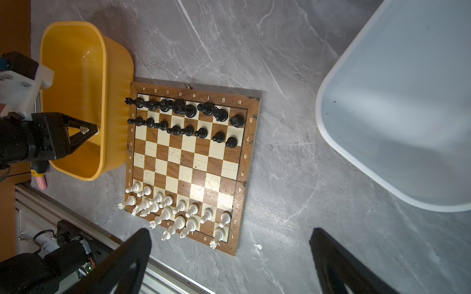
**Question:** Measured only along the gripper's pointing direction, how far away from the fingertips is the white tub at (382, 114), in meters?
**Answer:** 0.131m

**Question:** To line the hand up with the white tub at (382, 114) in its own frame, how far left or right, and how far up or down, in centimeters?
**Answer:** right by 18.8cm, up by 2.5cm

